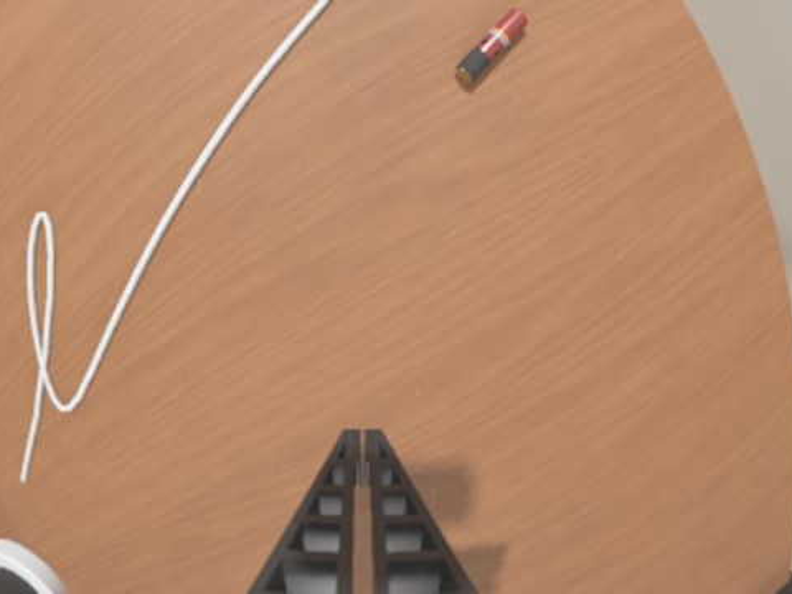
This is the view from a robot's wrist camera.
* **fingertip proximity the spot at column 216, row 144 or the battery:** the spot at column 216, row 144
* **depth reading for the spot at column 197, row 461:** 24.0 cm
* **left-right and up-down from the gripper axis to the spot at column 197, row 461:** left 9.7 cm / down 5.9 cm
